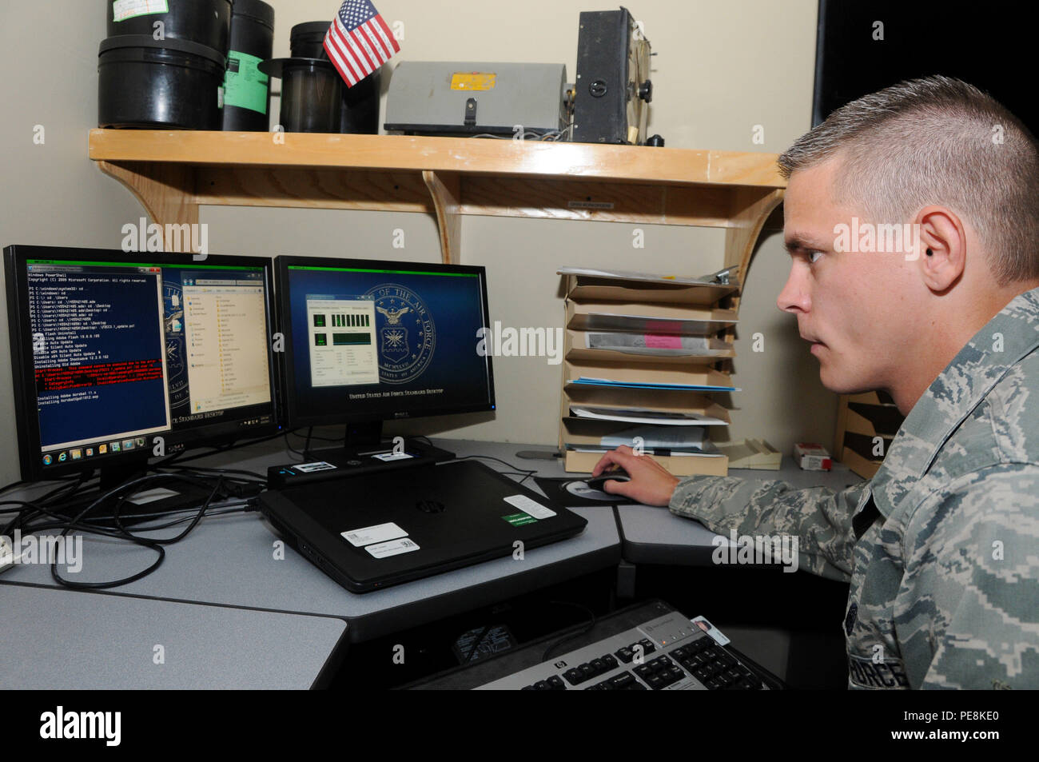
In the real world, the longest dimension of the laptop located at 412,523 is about 40 cm.
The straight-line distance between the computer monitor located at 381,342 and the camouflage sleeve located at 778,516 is 69 cm.
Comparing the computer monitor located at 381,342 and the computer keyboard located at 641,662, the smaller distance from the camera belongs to the computer keyboard.
